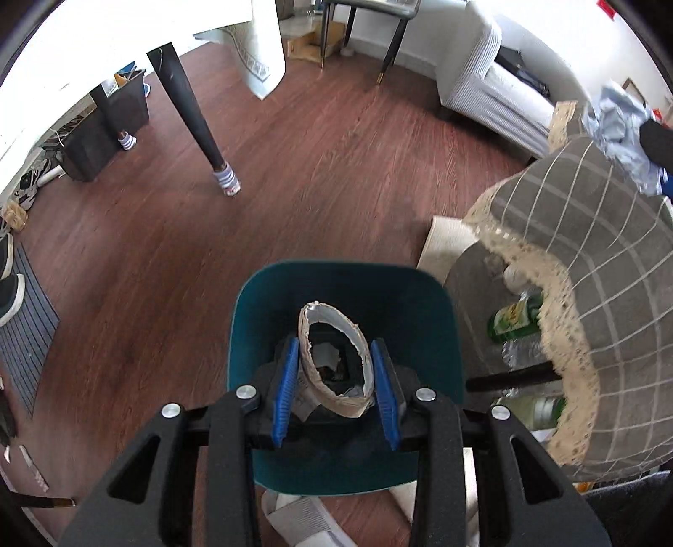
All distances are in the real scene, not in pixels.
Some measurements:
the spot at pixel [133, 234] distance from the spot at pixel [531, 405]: 92 centimetres
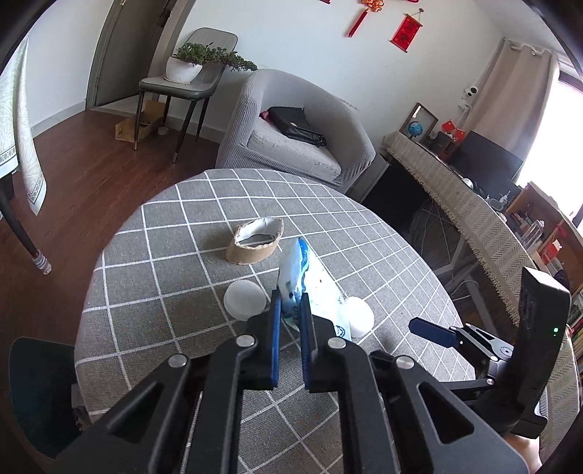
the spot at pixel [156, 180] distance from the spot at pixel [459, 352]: 123 centimetres
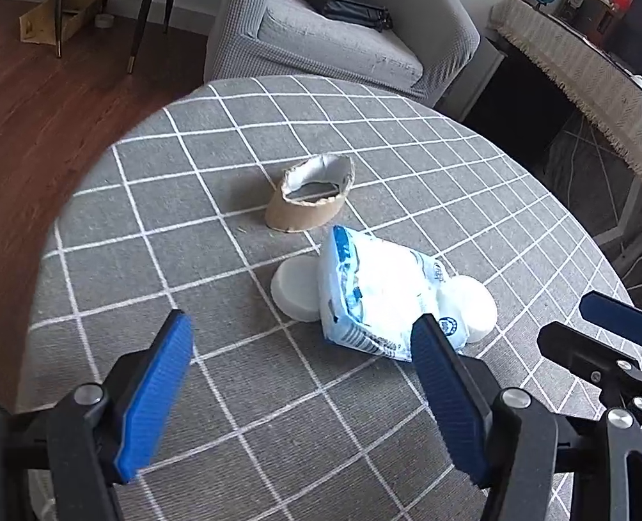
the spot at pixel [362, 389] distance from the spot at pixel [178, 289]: 9 centimetres
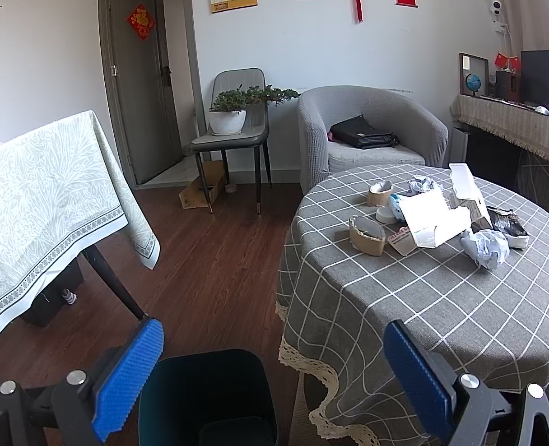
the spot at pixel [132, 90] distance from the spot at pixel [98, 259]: 211 centimetres
